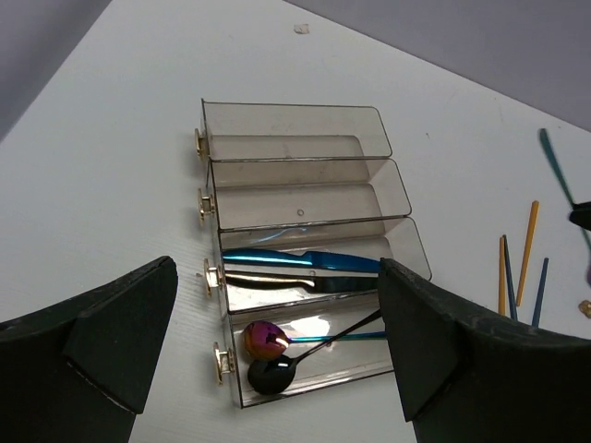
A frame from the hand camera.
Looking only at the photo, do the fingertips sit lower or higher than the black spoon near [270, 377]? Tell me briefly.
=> In the photo, the fingertips appear higher than the black spoon near [270, 377].
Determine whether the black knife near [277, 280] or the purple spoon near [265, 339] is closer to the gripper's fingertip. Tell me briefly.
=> Should be the purple spoon.
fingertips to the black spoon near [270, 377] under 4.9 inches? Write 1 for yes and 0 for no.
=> 0
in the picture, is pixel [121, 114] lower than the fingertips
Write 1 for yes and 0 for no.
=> 0.
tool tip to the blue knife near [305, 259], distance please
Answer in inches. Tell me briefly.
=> My estimate: 10.9 inches.
